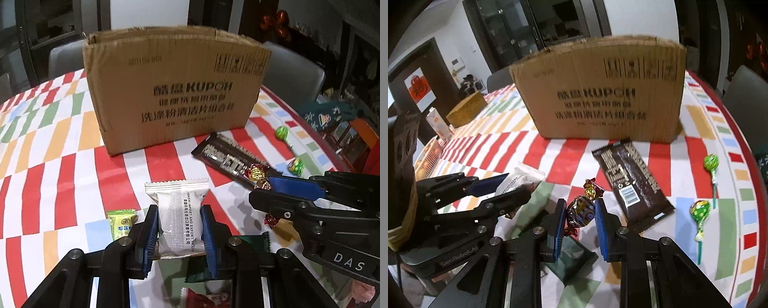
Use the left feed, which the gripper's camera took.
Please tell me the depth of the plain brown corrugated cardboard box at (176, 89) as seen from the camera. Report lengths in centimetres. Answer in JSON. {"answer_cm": 18.2}
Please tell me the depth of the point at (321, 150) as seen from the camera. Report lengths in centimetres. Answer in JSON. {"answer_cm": 29.7}
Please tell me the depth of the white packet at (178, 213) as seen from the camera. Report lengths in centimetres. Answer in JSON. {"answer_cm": 10.5}
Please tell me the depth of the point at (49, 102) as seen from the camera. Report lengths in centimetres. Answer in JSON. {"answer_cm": 31.3}
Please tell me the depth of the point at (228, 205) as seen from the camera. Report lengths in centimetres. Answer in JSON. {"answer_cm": 19.2}
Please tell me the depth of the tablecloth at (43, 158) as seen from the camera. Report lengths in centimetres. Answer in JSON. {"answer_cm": 20.1}
